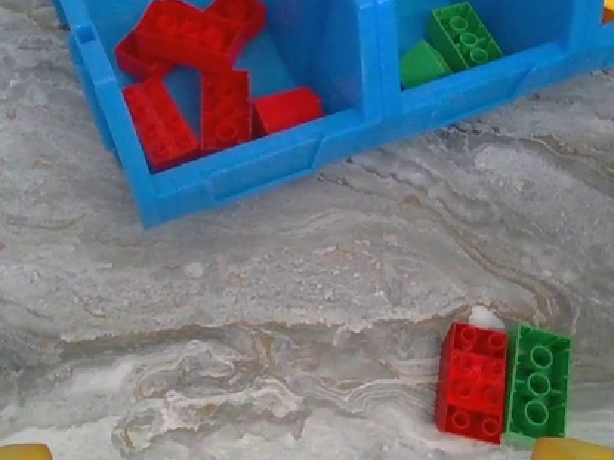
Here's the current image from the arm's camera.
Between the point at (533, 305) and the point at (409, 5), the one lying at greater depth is the point at (409, 5).
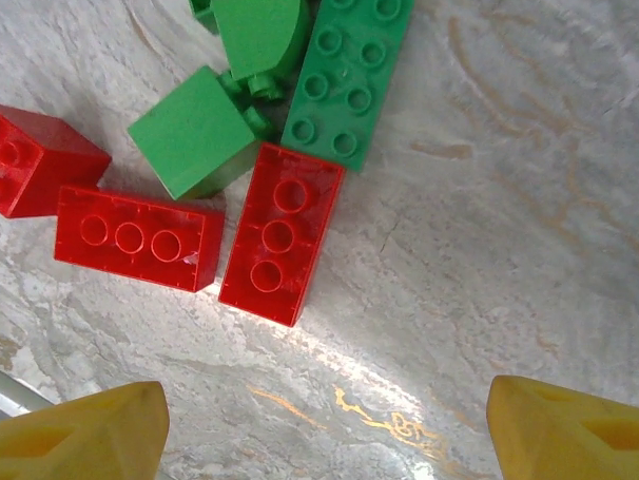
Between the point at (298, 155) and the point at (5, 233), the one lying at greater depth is the point at (5, 233).
